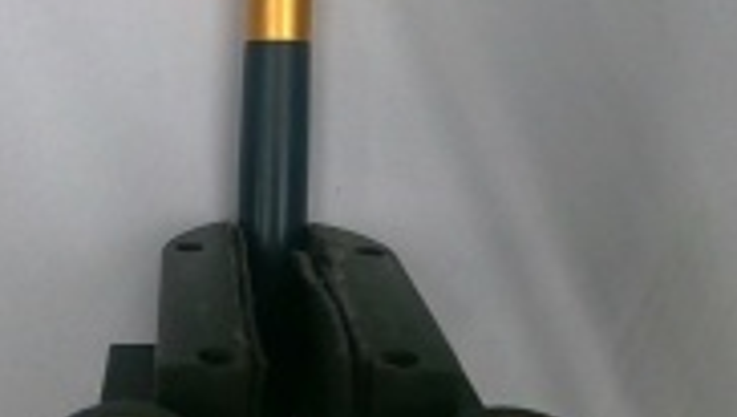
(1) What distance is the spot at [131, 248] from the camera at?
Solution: ~103 millimeters
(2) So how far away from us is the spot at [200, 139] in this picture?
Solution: ~103 millimeters
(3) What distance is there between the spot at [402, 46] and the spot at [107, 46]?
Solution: ~35 millimeters
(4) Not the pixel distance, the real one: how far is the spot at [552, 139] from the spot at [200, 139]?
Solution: ~42 millimeters
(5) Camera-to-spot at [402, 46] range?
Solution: ~108 millimeters
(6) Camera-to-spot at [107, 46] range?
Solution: ~101 millimeters
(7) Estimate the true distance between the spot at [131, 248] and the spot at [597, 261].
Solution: ~57 millimeters
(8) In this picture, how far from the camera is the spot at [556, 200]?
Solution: ~112 millimeters
